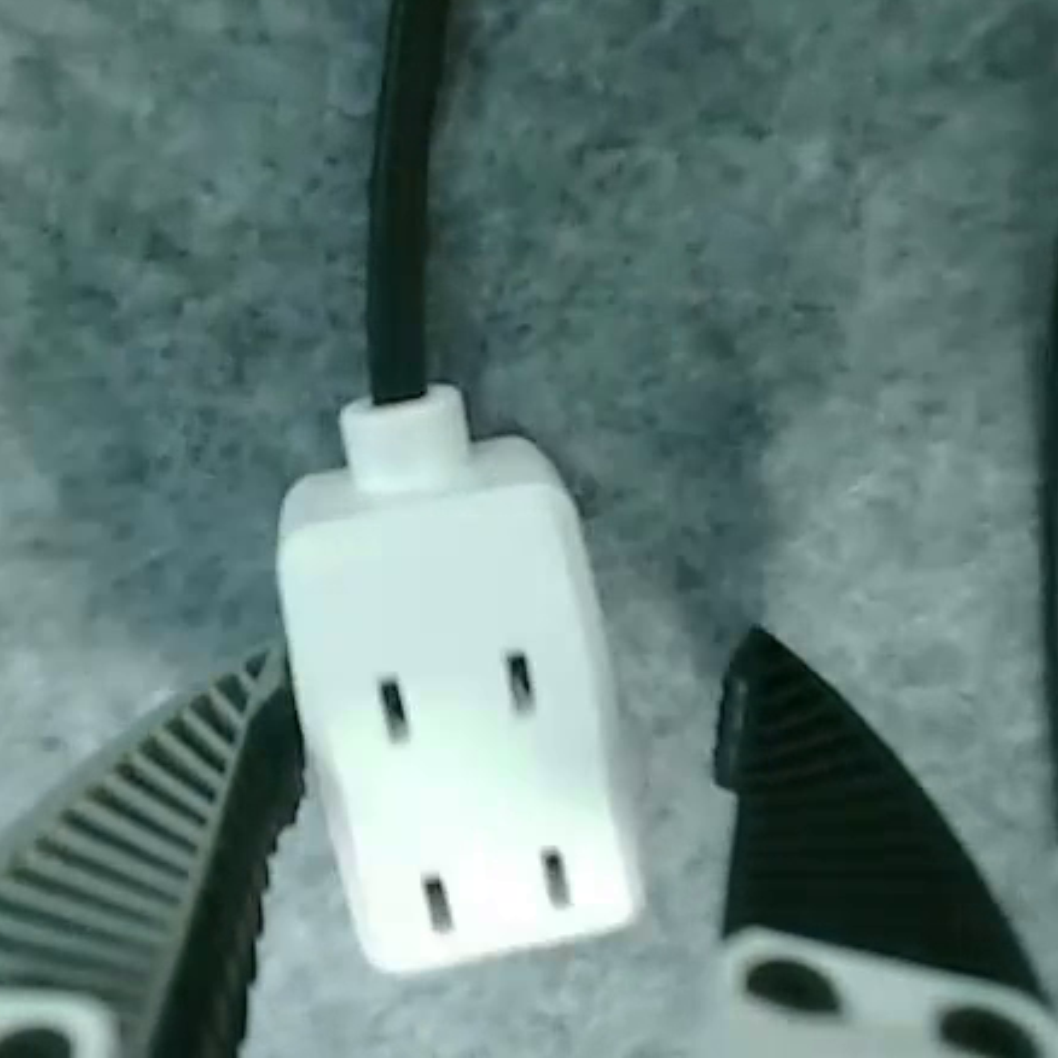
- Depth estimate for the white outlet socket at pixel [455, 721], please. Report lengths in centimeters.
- ~10.1 cm.
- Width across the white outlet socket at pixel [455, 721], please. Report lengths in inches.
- ~1.2 in.
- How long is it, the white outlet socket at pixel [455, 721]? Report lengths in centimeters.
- ~5.6 cm.
